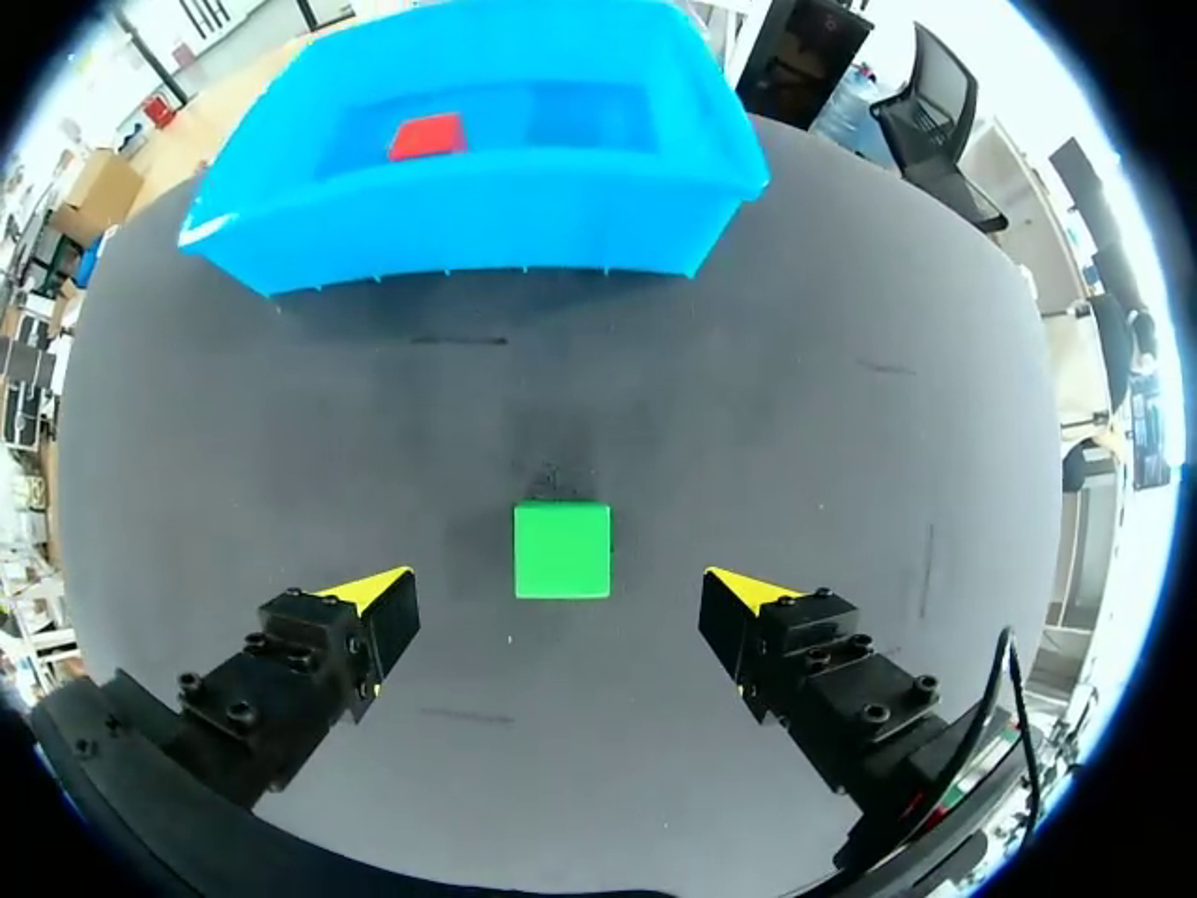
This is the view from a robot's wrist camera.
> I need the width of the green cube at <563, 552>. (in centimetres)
3 cm
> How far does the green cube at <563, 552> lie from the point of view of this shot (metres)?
0.12 m
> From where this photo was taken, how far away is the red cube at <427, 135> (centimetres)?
13 cm
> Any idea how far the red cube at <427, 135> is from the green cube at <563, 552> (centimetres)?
18 cm
